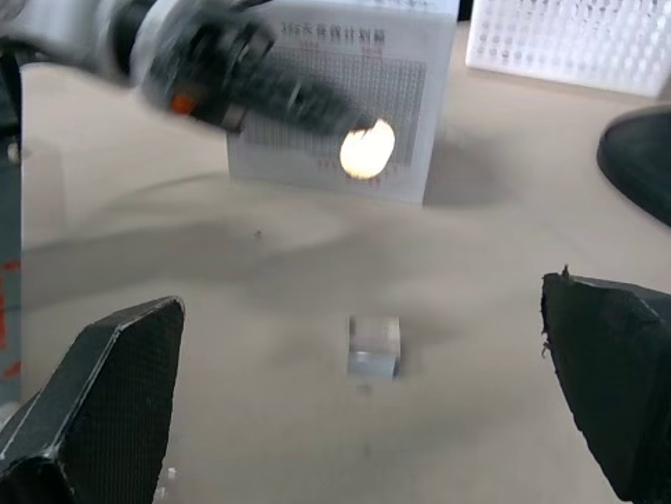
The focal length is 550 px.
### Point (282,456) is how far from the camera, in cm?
about 25.9 centimeters

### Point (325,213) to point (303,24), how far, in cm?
about 13.4 centimeters

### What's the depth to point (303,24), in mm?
about 382 millimeters

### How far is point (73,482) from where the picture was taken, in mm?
about 59 millimeters

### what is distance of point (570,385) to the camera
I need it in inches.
about 3.6 inches

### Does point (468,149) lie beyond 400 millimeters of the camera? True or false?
true

